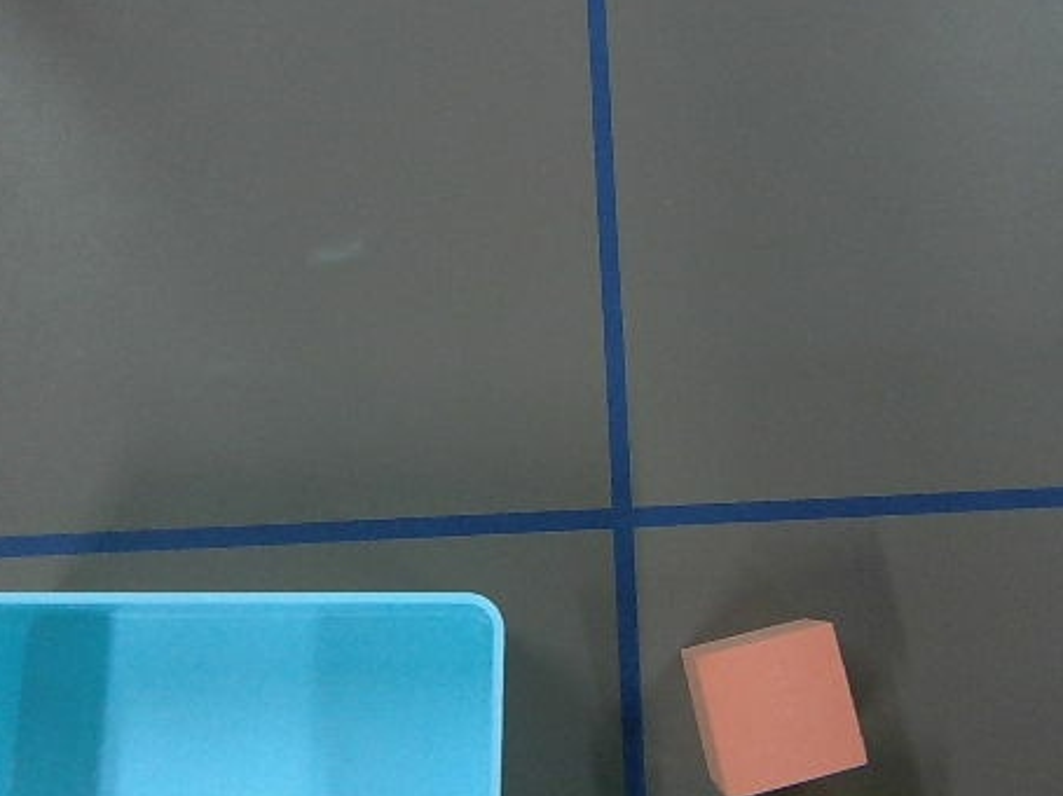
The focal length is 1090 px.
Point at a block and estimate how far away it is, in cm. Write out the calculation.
Location: (773, 698)
Opposite edges: (697, 726), (849, 688)
Apparent span = √((849 - 697)² + (726 - 688)²) = 157 px
Actual span ≈ 6.8 cm
Depth = focal length · actual span / apparent span = 1090 · 6.8 / 157 = 47.2 cm
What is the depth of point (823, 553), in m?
0.544
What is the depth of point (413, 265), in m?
0.569
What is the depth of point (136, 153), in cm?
57.7
